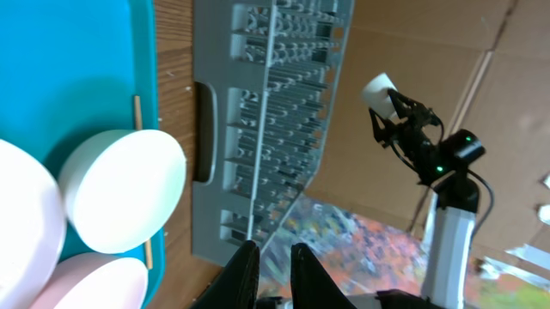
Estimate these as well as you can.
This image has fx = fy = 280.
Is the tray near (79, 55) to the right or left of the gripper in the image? left
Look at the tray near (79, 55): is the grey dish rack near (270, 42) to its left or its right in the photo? right
